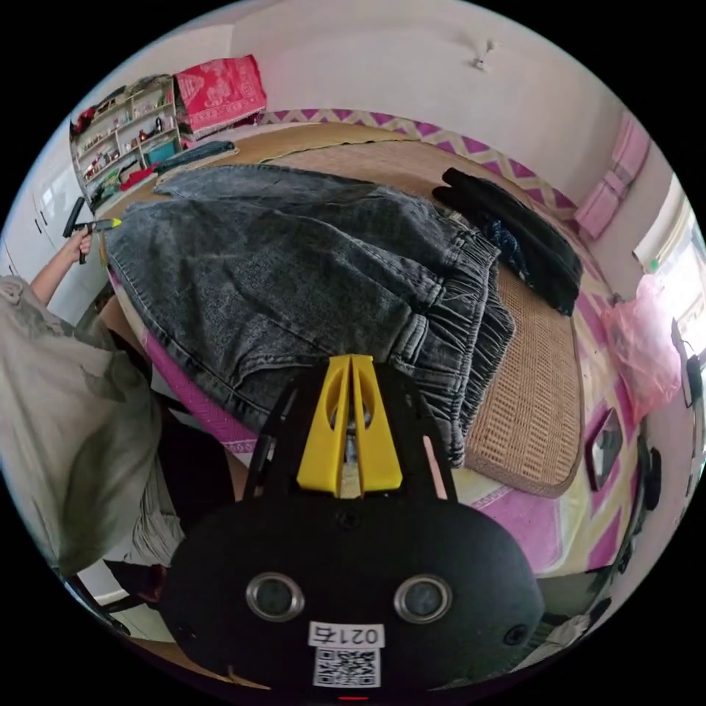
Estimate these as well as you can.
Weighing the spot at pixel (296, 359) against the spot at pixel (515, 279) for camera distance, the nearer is the spot at pixel (296, 359).
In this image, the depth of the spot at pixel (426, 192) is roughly 63 cm.
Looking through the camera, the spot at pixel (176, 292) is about 31 cm away.
